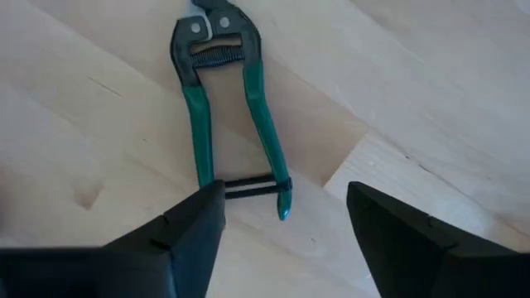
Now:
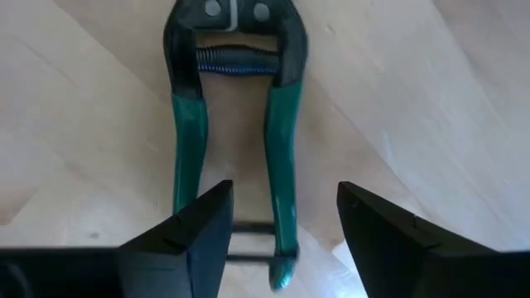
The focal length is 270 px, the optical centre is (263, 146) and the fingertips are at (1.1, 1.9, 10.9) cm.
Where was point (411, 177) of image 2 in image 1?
[367, 114]
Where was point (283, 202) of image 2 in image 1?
[270, 148]
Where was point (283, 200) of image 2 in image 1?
[273, 148]
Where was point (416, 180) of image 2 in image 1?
[372, 115]
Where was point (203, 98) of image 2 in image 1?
[202, 87]
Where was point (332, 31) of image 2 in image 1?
[275, 24]
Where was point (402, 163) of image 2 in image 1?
[355, 104]
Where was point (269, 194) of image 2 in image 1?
[262, 147]
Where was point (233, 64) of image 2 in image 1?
[214, 59]
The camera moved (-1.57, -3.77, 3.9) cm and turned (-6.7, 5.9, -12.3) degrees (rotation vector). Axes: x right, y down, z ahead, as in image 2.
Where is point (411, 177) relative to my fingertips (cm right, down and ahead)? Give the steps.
Same point in image 1: (367, 114)
Lens distortion: small
Corrected for the turn = (367, 114) rotated by (6.7, -5.9, 12.3) degrees = (345, 103)
Shift in y = 103 - 177 = -74 px
Pixels from centre = 103 - 146 = -43 px
Depth = (focal length · move down - pixels from centre · move ahead) / shift = (270 · (-3.77) - (-43) · 3.9) / (-74) = (-1017.9 - (-167.7)) / (-74) = -850.2 / (-74) = 11.5 cm
Right of the camera = (x - centre x) · depth / focal length = (411 - 263) · 11.5 / 270 = 6.3 cm
Down from the camera = (y - centre y) · depth / focal length = (177 - 146) · 11.5 / 270 = 1.3 cm
Offset = (right, down, depth) - fingertips = (6.3, 1.3, 11.5) - (1.1, 1.9, 10.9) = (5.2, -0.6, 0.6) cm
Between the fingers? no
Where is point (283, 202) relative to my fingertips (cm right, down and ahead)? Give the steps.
Same point in image 1: (270, 148)
Lens distortion: small
Corrected for the turn = (270, 148) rotated by (6.7, -5.9, 12.3) degrees = (245, 115)
Shift in y = 115 - 202 = -87 px
Pixels from centre = 115 - 146 = -31 px
Depth = (focal length · move down - pixels from centre · move ahead) / shift = (270 · (-3.77) - (-31) · 3.9) / (-87) = (-1017.9 - (-120.9)) / (-87) = -897 / (-87) = 10.3 cm
Right of the camera = (x - centre x) · depth / focal length = (283 - 263) · 10.3 / 270 = 0.8 cm
Down from the camera = (y - centre y) · depth / focal length = (202 - 146) · 10.3 / 270 = 2.1 cm
Offset = (right, down, depth) - fingertips = (0.8, 2.1, 10.3) - (1.1, 1.9, 10.9) = (-0.3, 0.2, -0.6) cm
Between the fingers? yes
